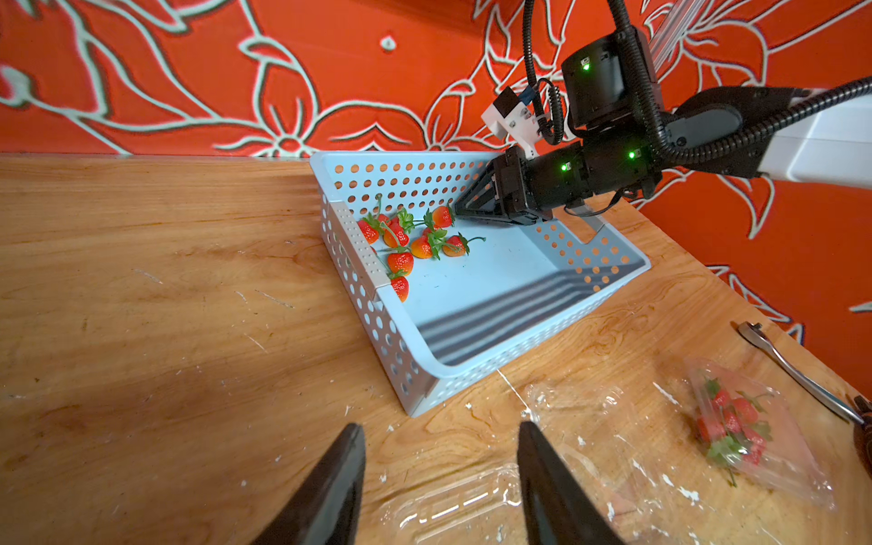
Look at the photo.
How far away from the fingertips is the light blue basket at pixel column 492, row 301?
A) 0.340 meters B) 0.692 meters C) 0.485 meters D) 0.238 meters
D
With a tolerance of 0.03 meters, is the gripper pointed at the strawberry at pixel column 455, row 248?
A) Yes B) No
B
In the direction the gripper is pointing, how far off is the strawberry at pixel column 455, row 248?
A) 0.401 meters B) 0.256 meters
B
